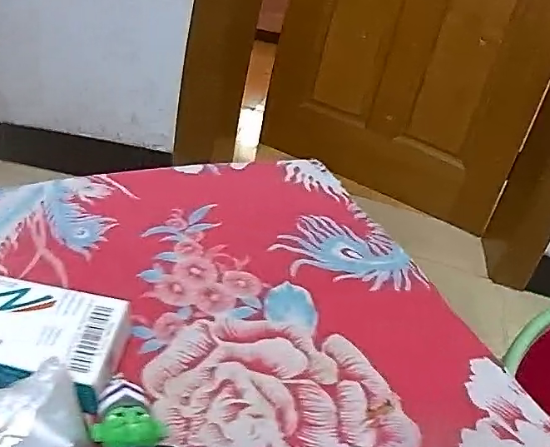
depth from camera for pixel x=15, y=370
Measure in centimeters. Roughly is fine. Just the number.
18
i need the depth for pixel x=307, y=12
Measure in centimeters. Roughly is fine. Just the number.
147
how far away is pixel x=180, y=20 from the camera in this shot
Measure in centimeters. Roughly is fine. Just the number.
114
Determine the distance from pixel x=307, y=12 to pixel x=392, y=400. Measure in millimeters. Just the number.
1448
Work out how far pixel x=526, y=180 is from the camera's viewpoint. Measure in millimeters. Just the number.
1233
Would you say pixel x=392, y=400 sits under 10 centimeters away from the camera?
No
